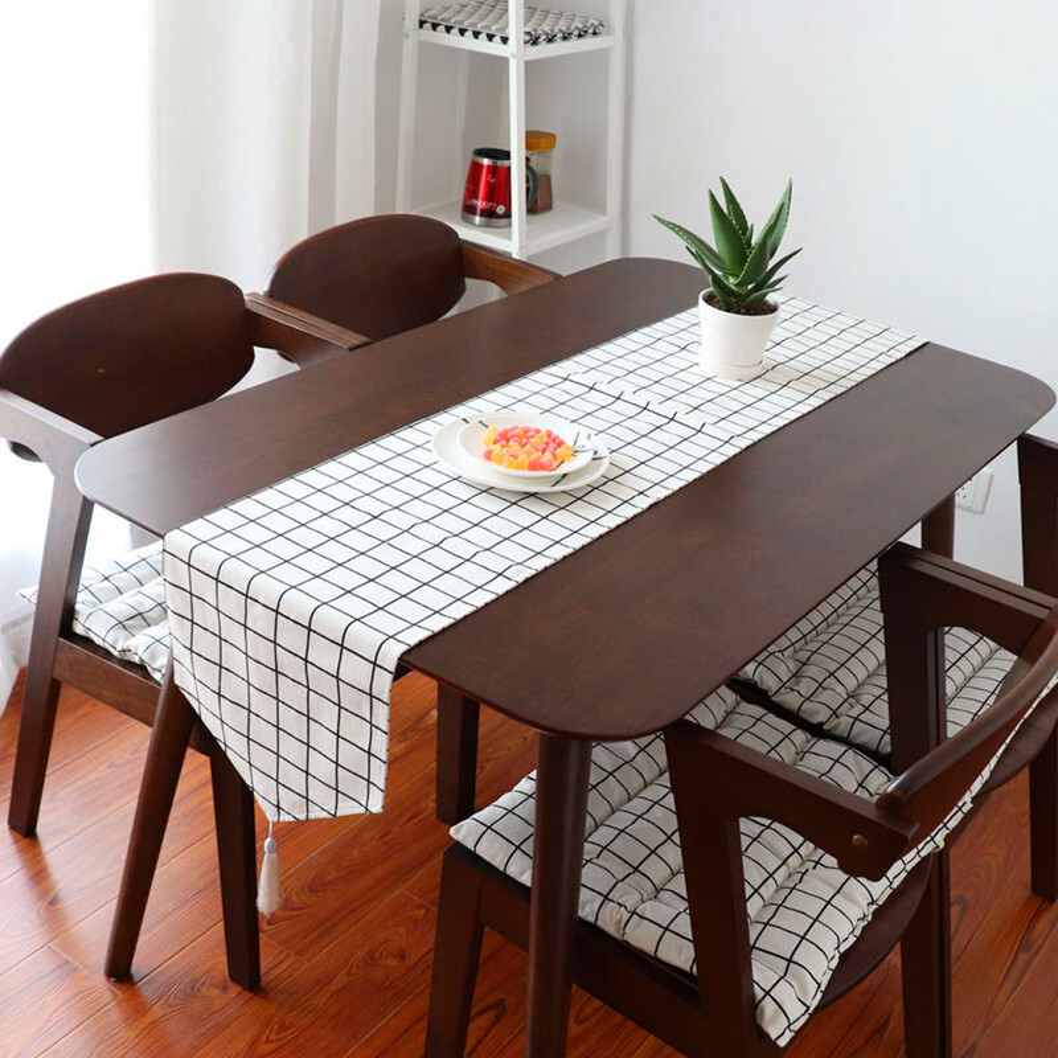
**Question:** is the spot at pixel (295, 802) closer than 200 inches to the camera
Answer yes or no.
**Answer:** yes

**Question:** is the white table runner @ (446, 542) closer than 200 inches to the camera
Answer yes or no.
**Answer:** yes

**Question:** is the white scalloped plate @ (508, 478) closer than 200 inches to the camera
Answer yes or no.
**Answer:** yes

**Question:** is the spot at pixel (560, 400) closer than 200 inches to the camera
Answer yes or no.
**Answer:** yes

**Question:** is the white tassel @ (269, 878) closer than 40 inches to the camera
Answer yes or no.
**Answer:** no

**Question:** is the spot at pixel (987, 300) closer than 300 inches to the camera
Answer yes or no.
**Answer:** yes

